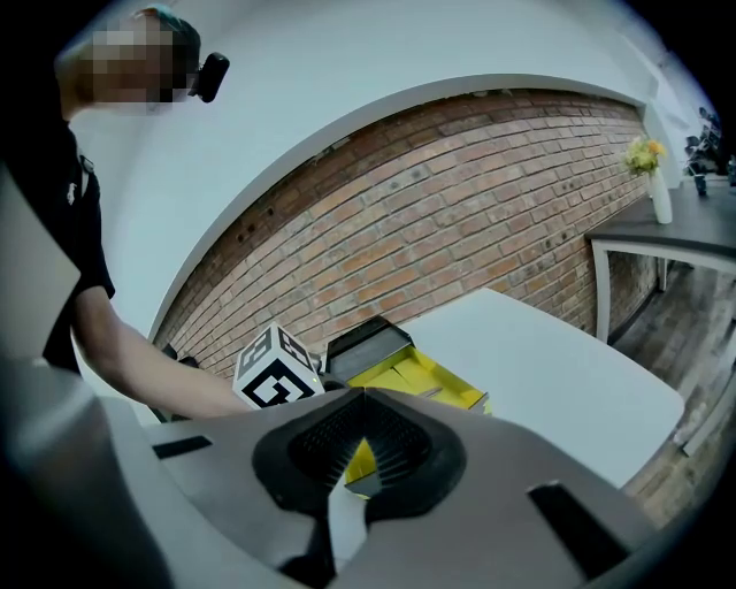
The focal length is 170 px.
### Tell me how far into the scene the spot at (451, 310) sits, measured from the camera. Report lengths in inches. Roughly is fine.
It's roughly 21 inches from the lens.

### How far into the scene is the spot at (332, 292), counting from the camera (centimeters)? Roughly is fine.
63 centimeters or so.

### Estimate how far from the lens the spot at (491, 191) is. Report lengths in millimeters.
Roughly 471 millimeters from the viewpoint.

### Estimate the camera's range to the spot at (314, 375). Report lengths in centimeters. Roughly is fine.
It's about 17 centimeters away.

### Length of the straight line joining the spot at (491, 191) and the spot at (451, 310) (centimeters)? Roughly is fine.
Straight line: 44 centimeters.

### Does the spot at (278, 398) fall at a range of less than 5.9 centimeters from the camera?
No

